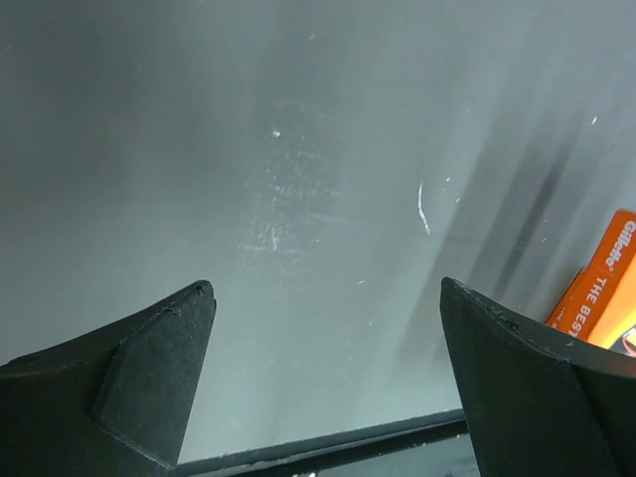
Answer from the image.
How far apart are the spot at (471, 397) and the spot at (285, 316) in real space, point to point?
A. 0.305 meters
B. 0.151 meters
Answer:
B
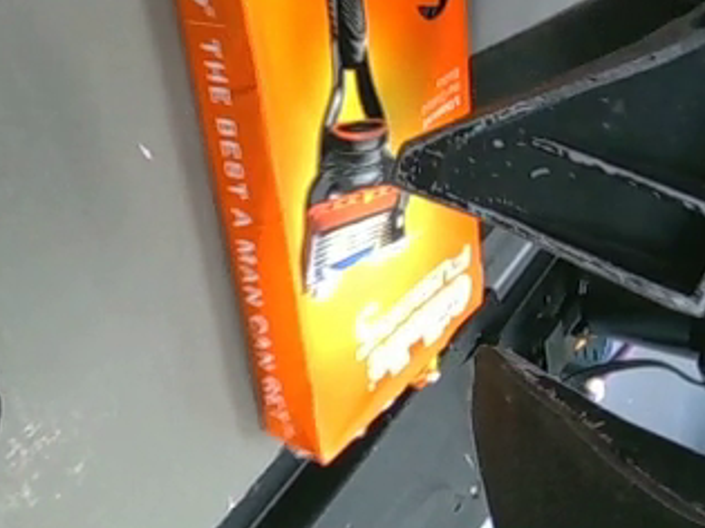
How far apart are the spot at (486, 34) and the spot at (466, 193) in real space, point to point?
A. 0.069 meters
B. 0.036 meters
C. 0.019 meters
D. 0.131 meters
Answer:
D
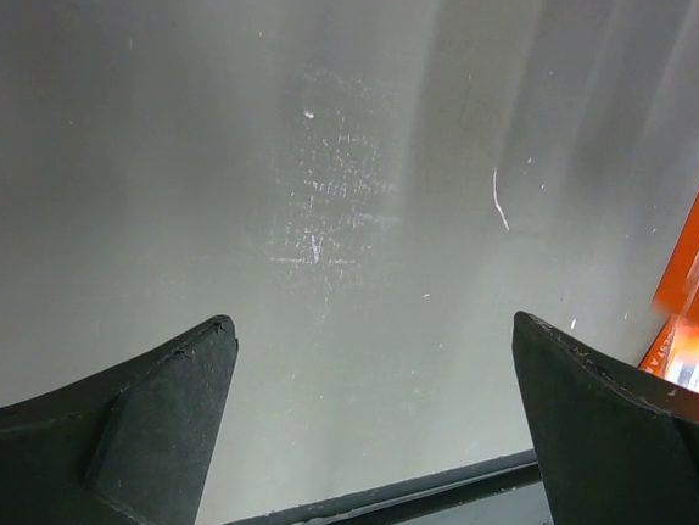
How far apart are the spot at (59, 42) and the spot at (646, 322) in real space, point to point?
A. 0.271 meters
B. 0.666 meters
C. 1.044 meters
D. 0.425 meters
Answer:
D
